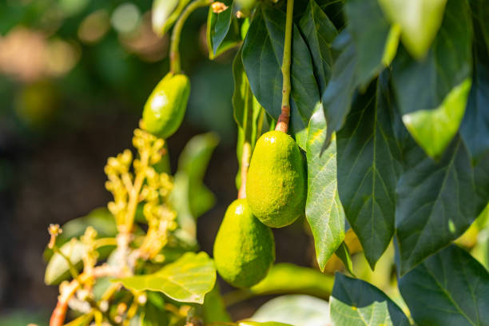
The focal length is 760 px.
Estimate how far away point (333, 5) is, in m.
0.61
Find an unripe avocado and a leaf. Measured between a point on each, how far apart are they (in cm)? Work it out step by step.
Unripe avocado: pixel (276, 180), depth ≈ 57.4 cm
Leaf: pixel (370, 169), depth ≈ 57.9 cm
Difference in the image plane ≈ 7.1 cm
Depth difference = 57.9 - 57.4 = 0.5 cm
Straight-line distance = √(difference in the image plane² + depth difference²) = √(7.1² + 0.5²) = 7.1 cm
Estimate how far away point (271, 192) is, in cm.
57.7
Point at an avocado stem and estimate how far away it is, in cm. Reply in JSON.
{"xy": [244, 168], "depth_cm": 64.3}
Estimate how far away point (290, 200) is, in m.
0.58
